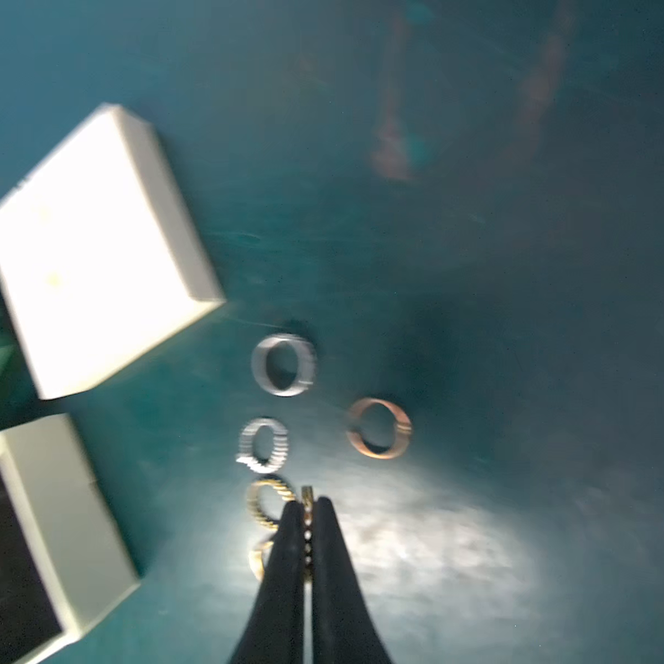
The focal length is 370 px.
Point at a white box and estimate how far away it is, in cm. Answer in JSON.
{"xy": [102, 268], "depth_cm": 15.5}
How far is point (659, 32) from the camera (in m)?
0.113
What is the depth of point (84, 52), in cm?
18.9
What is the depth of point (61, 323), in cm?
16.3
